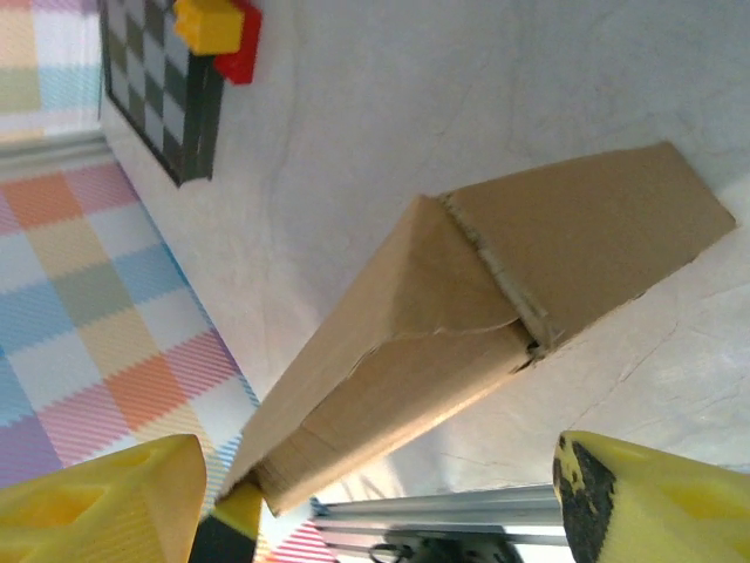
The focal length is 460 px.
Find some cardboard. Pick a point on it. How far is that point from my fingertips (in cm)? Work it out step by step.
Where the fingertips would meet: at (376, 456), depth ≈ 9.3 cm
Cardboard: at (490, 272), depth ≈ 12.1 cm
Forward = object depth - fingertip depth = 12.1 - 9.3 = 2.8 cm
Right of the fingertips ≈ 3.0 cm
Down from the fingertips ≈ -3.8 cm
Total distance = √(forward² + right² + down²) = √(2.8² + 3.0² + (-3.8)²) = 5.6 cm
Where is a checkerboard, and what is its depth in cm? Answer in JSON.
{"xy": [165, 88], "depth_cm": 46.0}
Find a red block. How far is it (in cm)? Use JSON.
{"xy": [236, 67], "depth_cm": 40.3}
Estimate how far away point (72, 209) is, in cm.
74.3
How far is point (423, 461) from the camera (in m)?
0.456
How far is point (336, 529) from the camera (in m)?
0.678
